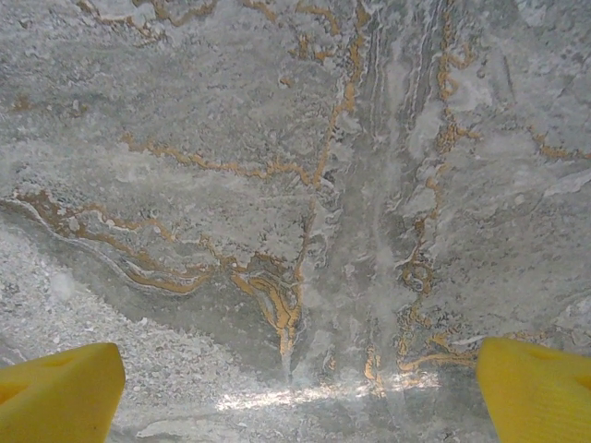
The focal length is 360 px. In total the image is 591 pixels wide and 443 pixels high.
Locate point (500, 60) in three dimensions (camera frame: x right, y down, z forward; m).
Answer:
(0.058, -0.046, 0.103)

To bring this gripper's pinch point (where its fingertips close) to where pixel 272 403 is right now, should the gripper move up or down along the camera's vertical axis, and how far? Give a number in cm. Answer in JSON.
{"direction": "down", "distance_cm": 3.6}

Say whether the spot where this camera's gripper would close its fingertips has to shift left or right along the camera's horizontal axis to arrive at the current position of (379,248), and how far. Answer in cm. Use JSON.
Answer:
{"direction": "right", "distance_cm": 2.7}

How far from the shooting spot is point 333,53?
11.1cm

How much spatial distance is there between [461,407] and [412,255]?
58mm

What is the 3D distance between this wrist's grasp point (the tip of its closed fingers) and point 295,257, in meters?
0.041

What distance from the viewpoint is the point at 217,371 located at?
5.65 inches

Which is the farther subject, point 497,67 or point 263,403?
point 263,403

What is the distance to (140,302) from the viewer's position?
145mm

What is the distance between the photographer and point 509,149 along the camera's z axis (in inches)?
4.19

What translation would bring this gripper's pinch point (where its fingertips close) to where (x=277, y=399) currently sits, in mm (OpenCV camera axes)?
(-9, 34, 47)

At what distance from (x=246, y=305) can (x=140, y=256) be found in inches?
1.81

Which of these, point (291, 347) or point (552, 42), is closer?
point (552, 42)

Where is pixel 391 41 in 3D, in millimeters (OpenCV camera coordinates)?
(28, -54, 107)

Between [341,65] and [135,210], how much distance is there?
9.1 centimetres

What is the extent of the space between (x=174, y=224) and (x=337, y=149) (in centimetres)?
6.6

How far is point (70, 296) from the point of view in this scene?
0.151 metres

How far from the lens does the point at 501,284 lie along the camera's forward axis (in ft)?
0.376

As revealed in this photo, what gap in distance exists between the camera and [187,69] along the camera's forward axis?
0.400 feet

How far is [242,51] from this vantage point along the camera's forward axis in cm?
11.7

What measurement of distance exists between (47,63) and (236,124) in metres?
0.077

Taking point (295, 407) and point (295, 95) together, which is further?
point (295, 407)

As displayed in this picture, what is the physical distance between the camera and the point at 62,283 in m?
0.151

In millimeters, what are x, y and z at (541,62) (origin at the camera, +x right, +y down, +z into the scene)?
(69, -45, 101)
